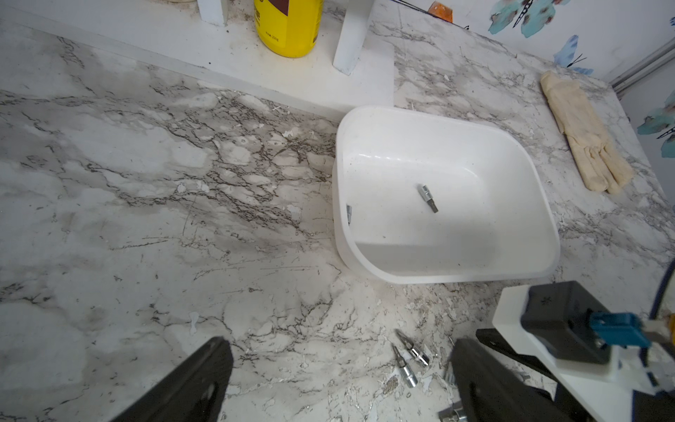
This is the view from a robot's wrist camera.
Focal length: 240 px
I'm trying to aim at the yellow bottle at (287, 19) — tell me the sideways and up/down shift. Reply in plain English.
In the wrist camera view, aligning the jaws with the yellow bottle at (287, 19) takes a move of 2.2 inches left and 5.8 inches up.
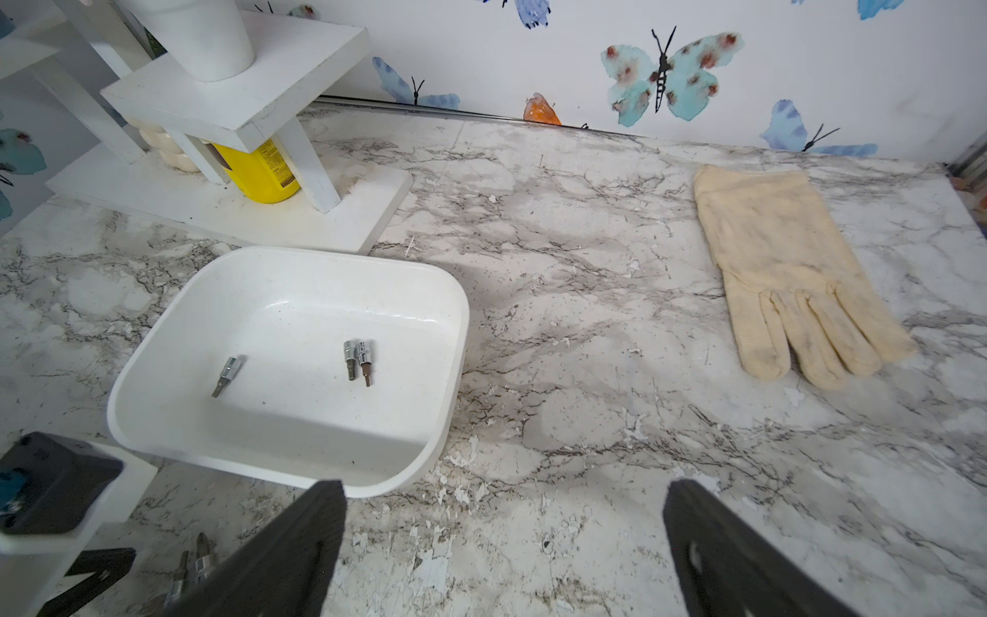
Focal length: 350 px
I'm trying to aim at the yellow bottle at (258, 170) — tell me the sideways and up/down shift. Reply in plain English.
In the wrist camera view, aligning the jaws with the yellow bottle at (258, 170) takes a move of 9.9 inches left and 1.8 inches up.
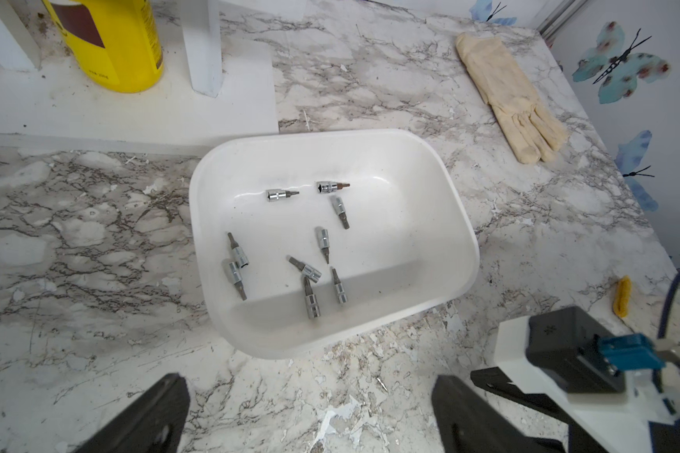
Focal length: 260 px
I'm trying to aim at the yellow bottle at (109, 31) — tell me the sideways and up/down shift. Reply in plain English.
In the wrist camera view, aligning the jaws with the yellow bottle at (109, 31) takes a move of 6.0 inches left and 5.1 inches up.
